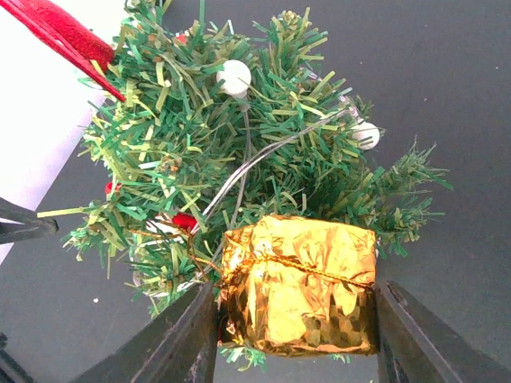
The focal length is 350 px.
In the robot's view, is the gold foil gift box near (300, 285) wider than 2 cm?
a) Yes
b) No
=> a
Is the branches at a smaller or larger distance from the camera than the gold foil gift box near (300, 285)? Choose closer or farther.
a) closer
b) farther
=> b
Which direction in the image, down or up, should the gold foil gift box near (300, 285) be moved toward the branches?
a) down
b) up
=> b
